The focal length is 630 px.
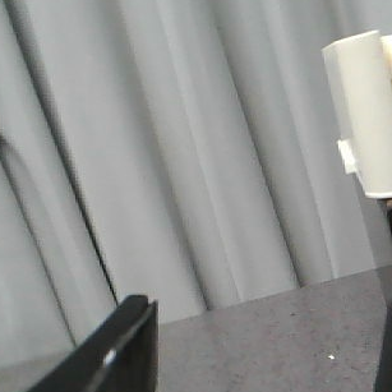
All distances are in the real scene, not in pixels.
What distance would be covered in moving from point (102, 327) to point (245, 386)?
54.3 cm

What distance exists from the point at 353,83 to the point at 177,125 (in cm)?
55.1

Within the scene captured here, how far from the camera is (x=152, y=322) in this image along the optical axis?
0.366 ft

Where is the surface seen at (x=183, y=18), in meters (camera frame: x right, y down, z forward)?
(-0.016, -0.217, 0.767)

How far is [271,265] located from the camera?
822 mm

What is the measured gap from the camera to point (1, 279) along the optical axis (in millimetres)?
877

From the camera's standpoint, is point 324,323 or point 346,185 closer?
point 324,323

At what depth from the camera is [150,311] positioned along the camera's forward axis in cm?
10.9

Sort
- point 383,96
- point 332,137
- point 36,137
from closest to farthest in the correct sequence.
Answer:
point 383,96, point 332,137, point 36,137

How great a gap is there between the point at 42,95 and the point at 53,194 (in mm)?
131

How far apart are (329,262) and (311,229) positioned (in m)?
0.05

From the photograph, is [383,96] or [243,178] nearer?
[383,96]

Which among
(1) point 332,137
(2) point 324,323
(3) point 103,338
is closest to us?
(3) point 103,338

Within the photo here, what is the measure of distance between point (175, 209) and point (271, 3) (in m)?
0.29

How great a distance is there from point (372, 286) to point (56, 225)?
1.352ft

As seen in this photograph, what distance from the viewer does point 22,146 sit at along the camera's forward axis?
83.6cm

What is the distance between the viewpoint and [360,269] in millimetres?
807

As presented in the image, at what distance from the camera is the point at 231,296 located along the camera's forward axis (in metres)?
0.85

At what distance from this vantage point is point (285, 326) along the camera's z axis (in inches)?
28.25

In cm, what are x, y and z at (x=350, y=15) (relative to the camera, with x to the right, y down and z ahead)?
(19.7, -23.1, 78.2)

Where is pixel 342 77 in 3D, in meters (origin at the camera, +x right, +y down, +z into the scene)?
(0.066, -0.054, 0.278)

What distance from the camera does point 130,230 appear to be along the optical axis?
32.96 inches

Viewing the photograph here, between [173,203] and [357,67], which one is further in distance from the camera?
[173,203]
